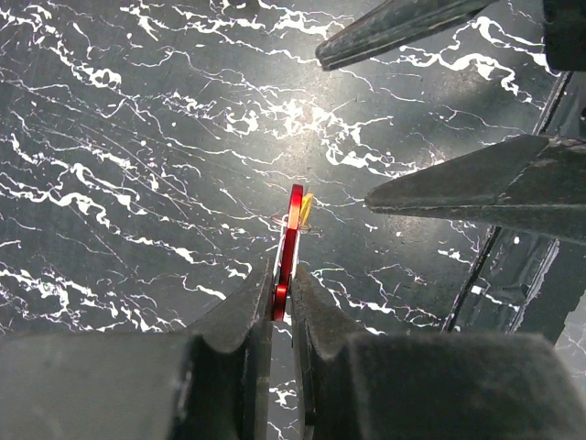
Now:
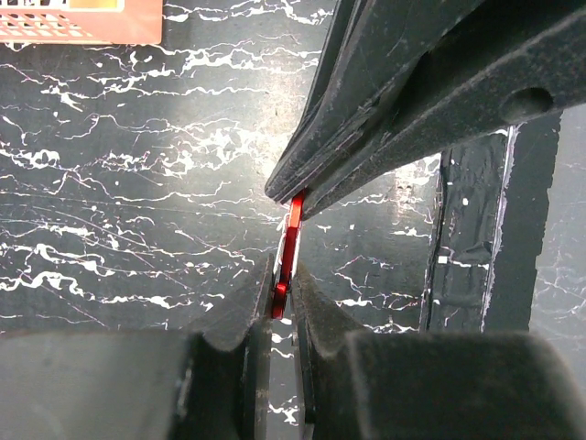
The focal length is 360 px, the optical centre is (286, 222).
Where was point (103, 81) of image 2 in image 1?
[188, 15]
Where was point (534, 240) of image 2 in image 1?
[571, 296]
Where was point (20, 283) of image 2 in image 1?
[48, 198]
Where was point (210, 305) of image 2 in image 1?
[233, 272]
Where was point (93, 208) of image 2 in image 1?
[143, 143]
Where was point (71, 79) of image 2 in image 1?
[155, 4]
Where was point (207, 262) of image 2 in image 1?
[243, 229]
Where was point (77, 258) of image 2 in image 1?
[112, 188]
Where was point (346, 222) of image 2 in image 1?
[394, 227]
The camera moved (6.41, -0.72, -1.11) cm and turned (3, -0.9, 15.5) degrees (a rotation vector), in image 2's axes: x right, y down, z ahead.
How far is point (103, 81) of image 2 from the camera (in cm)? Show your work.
Match in image 1: (188, 15)
Lens distortion: small
With the camera's turn undone = (188, 15) rotated by (-3, 0.9, -15.5) degrees = (149, 72)
Shift in x = 149 − 103 = 46 px
Pixels from centre = 149 − 286 = -137 px
Depth = (focal length × move right − pixels from centre × move ahead) ÷ shift = (360 × 6.41 − (-137) × (-1.11)) ÷ 46 = (2307.6 − 152.07) ÷ 46 = 2155.53 ÷ 46 = 46.9 cm
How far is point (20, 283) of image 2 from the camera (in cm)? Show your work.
Match in image 1: (48, 198)
Lens distortion: small
With the camera's turn undone = (48, 198) rotated by (-3, 0.9, -15.5) degrees = (60, 280)
Shift in x = 60 − 20 = 40 px
Pixels from centre = 60 − 286 = -226 px
Depth = (focal length × move right − pixels from centre × move ahead) ÷ shift = (360 × 6.41 − (-226) × (-1.11)) ÷ 40 = (2307.6 − 250.86) ÷ 40 = 2056.74 ÷ 40 = 51.4 cm
